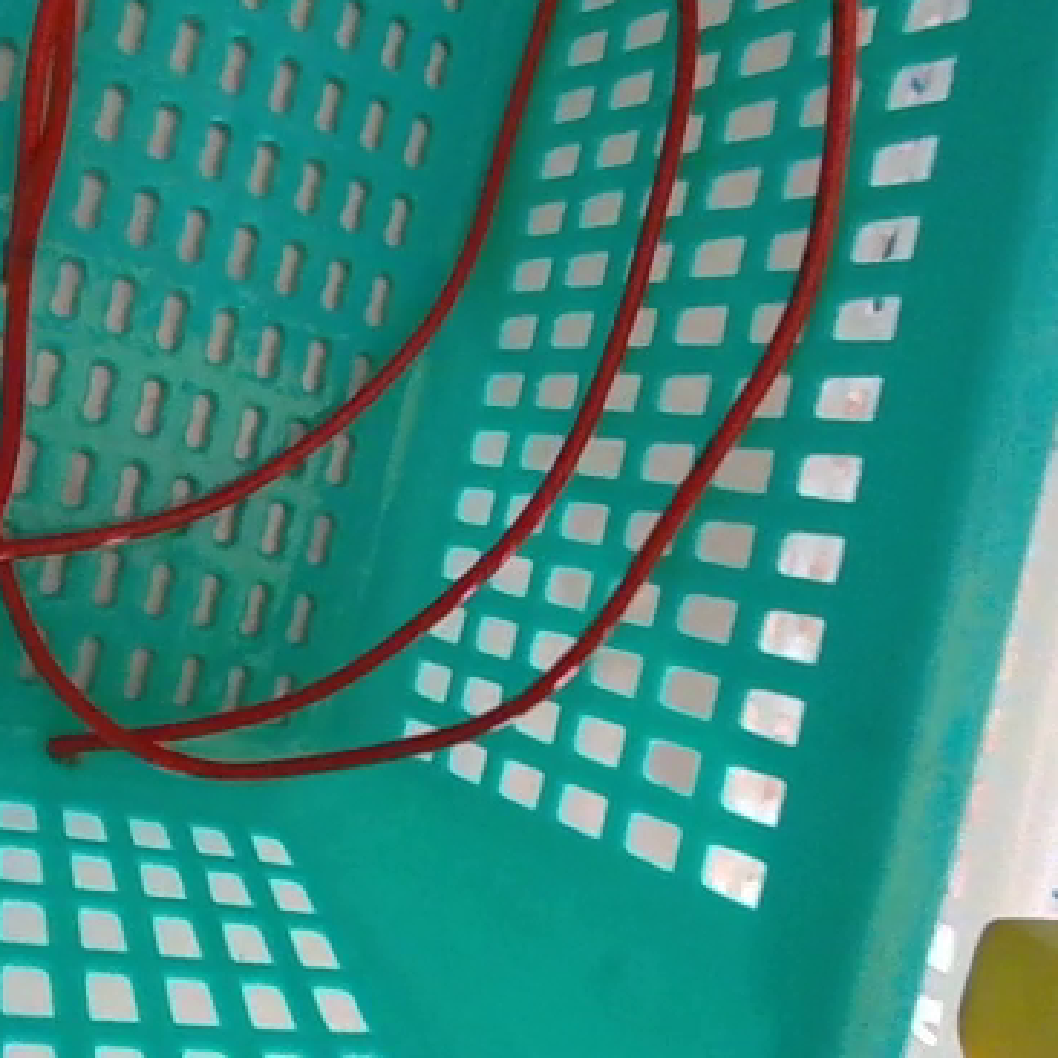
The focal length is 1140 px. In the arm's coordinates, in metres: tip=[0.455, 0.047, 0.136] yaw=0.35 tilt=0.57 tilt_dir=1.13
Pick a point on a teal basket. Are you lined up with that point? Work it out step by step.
Teal basket: at (557, 981)
Spot straight below the gripper: (153, 739)
Gap right in the image ≈ 0.046 m
Gap up in the image ≈ -0.029 m
Image right, in the arm's axes = (cos(yaw), sin(yaw)) = (cos(0.35), sin(0.35)) = (0.939, 0.343)
Image up, in the arm's axes = (-sin(yaw), cos(yaw)) = (-0.343, 0.939)
Move = gap right × image right + gap up × image up = 0.046 × (0.939, 0.343) + (-0.029) × (-0.343, 0.939) = (0.053, -0.011) m
New position = tip + move = (0.455, 0.047) + (0.053, -0.011) = (0.508, 0.036) m
Distance to move = √(0.053² + (-0.011)²) = 0.054 m
Lined up (within 0.02 m)? 0.054 ≥ 0.02, so no
